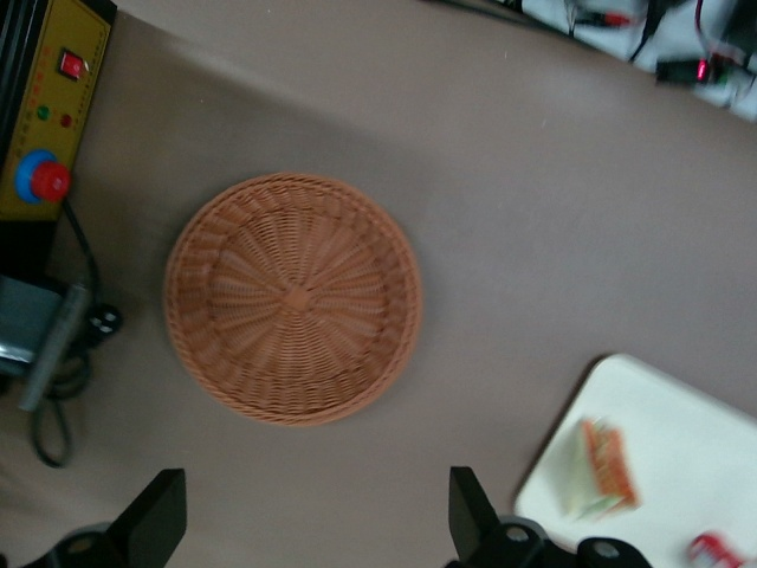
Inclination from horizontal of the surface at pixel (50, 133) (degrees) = 89°
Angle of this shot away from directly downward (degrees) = 8°
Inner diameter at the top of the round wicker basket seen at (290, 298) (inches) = 10.9in
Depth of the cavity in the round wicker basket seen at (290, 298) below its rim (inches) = 1.6in
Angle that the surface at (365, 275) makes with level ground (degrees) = 5°
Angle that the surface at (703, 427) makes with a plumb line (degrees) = 90°
